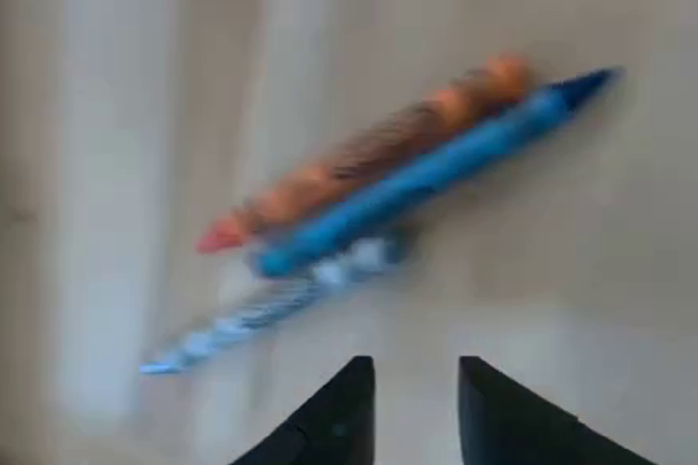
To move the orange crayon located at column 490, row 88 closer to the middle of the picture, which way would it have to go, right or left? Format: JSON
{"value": "left"}

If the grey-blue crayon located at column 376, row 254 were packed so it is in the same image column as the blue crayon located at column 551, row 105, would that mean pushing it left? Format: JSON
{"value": "no"}

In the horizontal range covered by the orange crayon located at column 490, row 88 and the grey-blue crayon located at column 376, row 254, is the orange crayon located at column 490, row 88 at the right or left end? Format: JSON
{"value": "right"}

